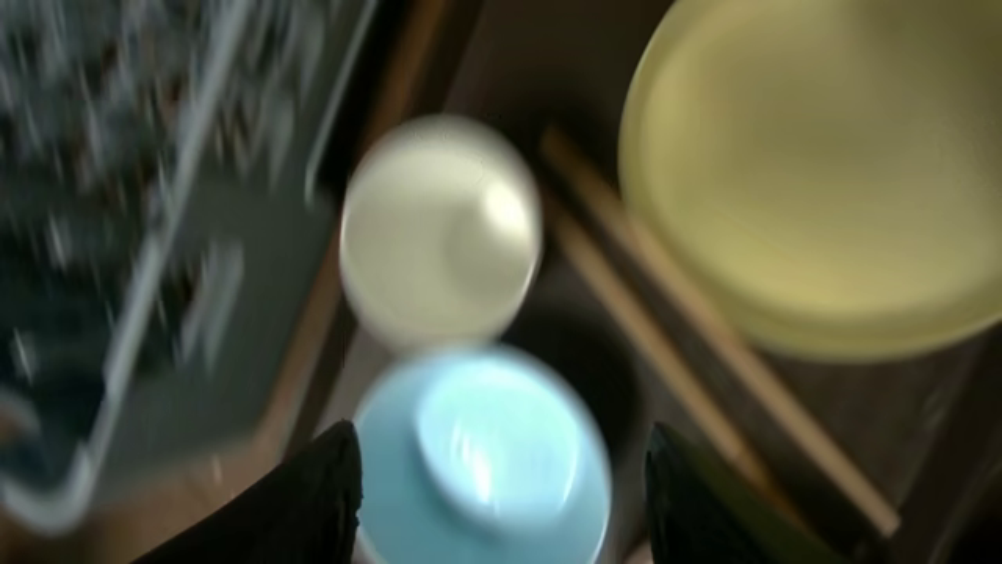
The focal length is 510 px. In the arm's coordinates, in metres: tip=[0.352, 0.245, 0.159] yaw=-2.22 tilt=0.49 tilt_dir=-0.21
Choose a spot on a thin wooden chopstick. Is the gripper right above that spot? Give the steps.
Thin wooden chopstick: pixel (628, 229)
Spot straight below the gripper: (571, 353)
Error right in the image ≈ 0.028 m
Error up in the image ≈ 0.063 m
Image right, in the arm's axes = (cos(yaw), sin(yaw)) = (cos(-2.22), sin(-2.22)) = (-0.605, -0.797)
Image up, in the arm's axes = (-sin(yaw), cos(yaw)) = (0.797, -0.605)
Move = error right * image right + error up * image up = 0.028 * (-0.605, -0.797) + 0.063 * (0.797, -0.605) = (0.033, -0.060) m
New position = tip + move = (0.352, 0.245) + (0.033, -0.060) = (0.385, 0.185) m
Distance to move = sqrt(0.033^2 + (-0.060)^2) = 0.068 m
Lined up (within 0.02 m)? 0.068 >= 0.02, so no
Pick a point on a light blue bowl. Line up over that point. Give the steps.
Light blue bowl: pixel (429, 524)
Spot straight below the gripper: (571, 353)
Error right in the image ≈ -0.071 m
Error up in the image ≈ -0.089 m
Image right, in the arm's axes = (cos(yaw), sin(yaw)) = (cos(-2.22), sin(-2.22)) = (-0.605, -0.797)
Image up, in the arm's axes = (-sin(yaw), cos(yaw)) = (0.797, -0.605)
Move = error right * image right + error up * image up = -0.071 * (-0.605, -0.797) + (-0.089) * (0.797, -0.605) = (-0.028, 0.110) m
New position = tip + move = (0.352, 0.245) + (-0.028, 0.110) = (0.324, 0.355) m
Distance to move = sqrt((-0.028)^2 + 0.110^2) = 0.114 m
Lined up to begin with (within 0.02 m)? 0.114 >= 0.02, so no
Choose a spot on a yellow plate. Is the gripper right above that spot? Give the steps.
Yellow plate: pixel (811, 132)
Spot straight below the gripper: (571, 353)
Error right in the image ≈ 0.110 m
Error up in the image ≈ 0.106 m
Image right, in the arm's axes = (cos(yaw), sin(yaw)) = (cos(-2.22), sin(-2.22)) = (-0.605, -0.797)
Image up, in the arm's axes = (-sin(yaw), cos(yaw)) = (0.797, -0.605)
Move = error right * image right + error up * image up = 0.110 * (-0.605, -0.797) + 0.106 * (0.797, -0.605) = (0.018, -0.152) m
New position = tip + move = (0.352, 0.245) + (0.018, -0.152) = (0.370, 0.093) m
Distance to move = sqrt(0.018^2 + (-0.152)^2) = 0.153 m
Lined up (within 0.02 m)? 0.153 >= 0.02, so no
